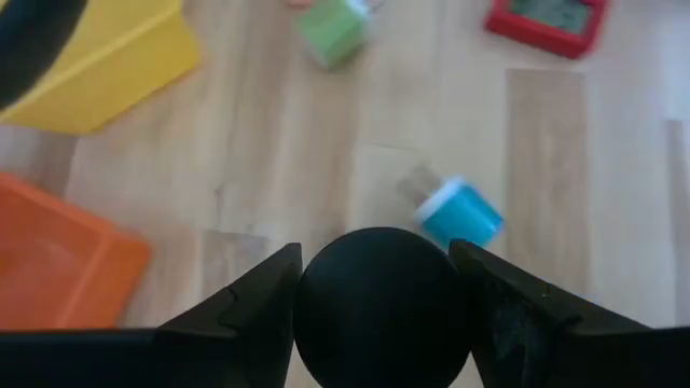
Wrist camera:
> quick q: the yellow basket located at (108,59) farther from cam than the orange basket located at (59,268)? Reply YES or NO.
NO.
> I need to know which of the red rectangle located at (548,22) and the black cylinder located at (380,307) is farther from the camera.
The red rectangle.
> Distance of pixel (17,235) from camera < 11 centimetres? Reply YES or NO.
NO.
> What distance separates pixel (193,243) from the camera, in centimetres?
20.2 centimetres.
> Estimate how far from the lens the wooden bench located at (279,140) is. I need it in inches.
8.3 inches.
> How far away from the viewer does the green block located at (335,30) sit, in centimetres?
19.2 centimetres.
